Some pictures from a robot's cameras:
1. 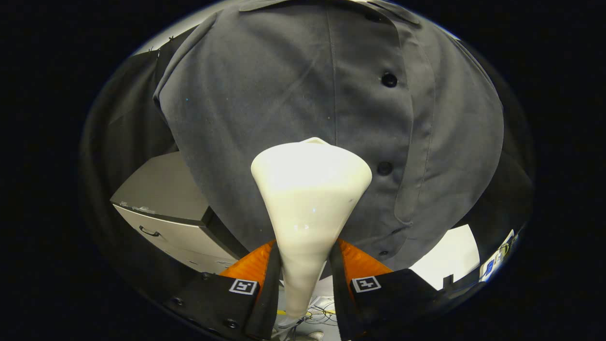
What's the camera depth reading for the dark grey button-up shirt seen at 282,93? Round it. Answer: ~0.12 m.
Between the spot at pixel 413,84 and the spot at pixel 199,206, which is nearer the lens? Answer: The spot at pixel 413,84.
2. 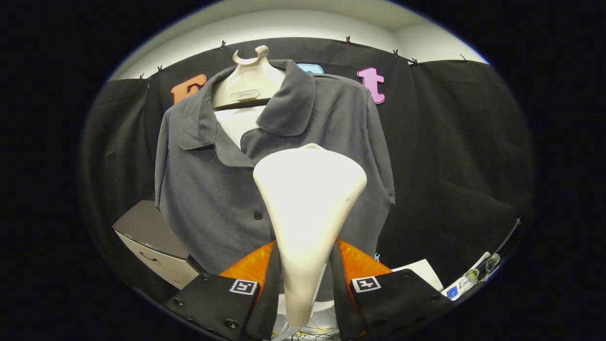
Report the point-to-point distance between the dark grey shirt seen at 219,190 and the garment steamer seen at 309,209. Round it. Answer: ~0.19 m.
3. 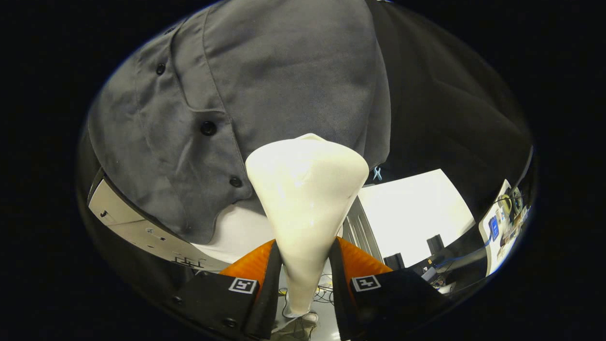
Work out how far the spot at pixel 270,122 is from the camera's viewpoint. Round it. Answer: ~0.15 m.
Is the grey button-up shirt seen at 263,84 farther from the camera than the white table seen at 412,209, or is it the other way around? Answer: The white table.
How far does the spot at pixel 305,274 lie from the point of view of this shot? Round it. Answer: ~0.11 m.
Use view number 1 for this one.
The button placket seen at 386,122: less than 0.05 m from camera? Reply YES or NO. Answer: NO.
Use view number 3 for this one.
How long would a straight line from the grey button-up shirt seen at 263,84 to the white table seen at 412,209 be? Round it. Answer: ~0.61 m.
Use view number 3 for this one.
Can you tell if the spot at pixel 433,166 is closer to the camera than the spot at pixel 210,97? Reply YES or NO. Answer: NO.
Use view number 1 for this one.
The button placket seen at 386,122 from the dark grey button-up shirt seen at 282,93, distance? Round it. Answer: ~0.10 m.
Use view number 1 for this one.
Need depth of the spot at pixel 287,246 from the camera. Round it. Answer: ~0.11 m.
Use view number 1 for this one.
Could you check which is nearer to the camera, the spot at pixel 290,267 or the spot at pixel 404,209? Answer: The spot at pixel 290,267.
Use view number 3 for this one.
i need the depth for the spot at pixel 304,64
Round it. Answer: ~0.11 m.
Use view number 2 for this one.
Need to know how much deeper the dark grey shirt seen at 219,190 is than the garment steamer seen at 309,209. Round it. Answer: ~0.12 m.
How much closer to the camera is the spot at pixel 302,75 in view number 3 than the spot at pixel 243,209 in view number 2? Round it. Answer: 0.13 m.
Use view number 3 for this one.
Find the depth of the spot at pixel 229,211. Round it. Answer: ~0.21 m.
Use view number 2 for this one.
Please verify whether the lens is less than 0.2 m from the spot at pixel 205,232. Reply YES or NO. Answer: NO.
